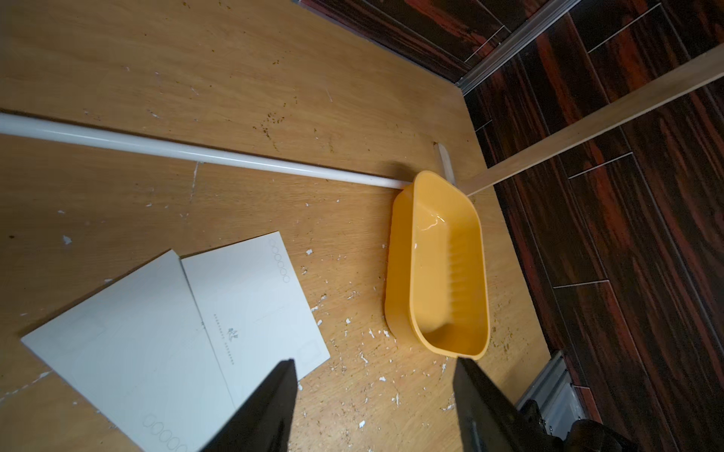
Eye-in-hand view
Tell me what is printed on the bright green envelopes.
The envelope-like papers are white, not bright green, and they carry small, faint printed marks.
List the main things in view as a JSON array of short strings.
["yellow plastic container", "two white envelope-like papers", "white rod", "light wooden surface", "small pale scraps", "dark wood-grain planks", "black gripper fingers"]
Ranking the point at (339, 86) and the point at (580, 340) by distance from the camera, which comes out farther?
The point at (580, 340)
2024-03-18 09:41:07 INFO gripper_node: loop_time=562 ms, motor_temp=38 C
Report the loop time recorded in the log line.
The recorded loop time is 562 ms.
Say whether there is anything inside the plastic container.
The container looks empty.
